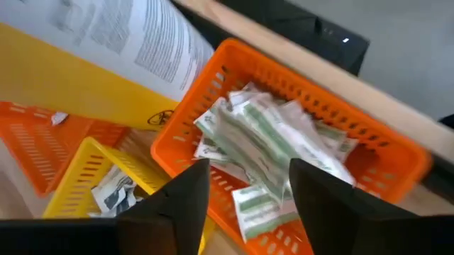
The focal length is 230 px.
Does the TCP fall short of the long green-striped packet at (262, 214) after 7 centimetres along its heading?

no

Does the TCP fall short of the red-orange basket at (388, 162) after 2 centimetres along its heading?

yes

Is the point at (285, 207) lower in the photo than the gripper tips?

yes

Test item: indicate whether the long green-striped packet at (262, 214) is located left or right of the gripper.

right

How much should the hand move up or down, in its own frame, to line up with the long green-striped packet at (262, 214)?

down 55 millimetres

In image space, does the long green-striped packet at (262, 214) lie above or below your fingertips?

below

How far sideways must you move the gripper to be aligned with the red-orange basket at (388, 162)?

right 89 millimetres

